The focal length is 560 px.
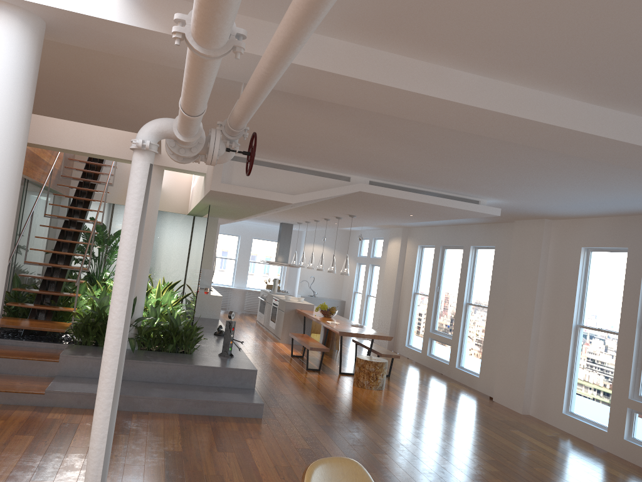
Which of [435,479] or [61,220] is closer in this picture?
[435,479]

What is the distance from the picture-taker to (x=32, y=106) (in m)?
2.62

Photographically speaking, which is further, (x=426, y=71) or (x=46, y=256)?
(x=46, y=256)

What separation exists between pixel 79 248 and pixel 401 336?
6.57 meters

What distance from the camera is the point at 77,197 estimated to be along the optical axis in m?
8.54

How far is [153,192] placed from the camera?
667cm

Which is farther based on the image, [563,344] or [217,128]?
[563,344]

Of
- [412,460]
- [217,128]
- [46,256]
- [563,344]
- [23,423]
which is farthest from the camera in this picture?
[46,256]

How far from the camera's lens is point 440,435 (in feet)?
19.8

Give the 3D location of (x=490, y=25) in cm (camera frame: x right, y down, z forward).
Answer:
(74, -94, 243)

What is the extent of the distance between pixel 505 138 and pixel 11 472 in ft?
13.0

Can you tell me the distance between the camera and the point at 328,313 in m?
10.2

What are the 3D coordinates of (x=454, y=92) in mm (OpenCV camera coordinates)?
(718, -796, 2983)

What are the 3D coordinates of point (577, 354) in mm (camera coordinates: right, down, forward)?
(3259, 1444, 7057)

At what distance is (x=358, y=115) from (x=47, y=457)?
3.33 m

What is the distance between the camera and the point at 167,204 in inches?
426

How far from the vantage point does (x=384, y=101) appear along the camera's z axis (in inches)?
124

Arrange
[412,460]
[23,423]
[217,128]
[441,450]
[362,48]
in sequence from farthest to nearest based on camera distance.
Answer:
[441,450] > [412,460] > [23,423] > [217,128] > [362,48]

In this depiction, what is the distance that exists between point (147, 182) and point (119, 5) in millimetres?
842

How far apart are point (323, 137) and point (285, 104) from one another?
0.88 metres

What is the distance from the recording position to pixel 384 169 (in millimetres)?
5675

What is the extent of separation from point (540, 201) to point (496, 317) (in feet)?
9.55

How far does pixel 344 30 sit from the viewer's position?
268cm
